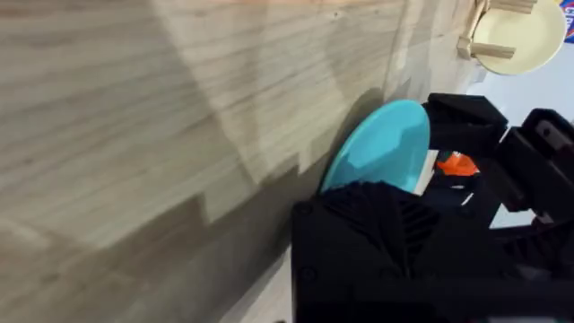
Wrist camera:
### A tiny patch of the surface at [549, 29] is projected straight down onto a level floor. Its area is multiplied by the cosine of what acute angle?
89°.

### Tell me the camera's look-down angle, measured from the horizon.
27°.

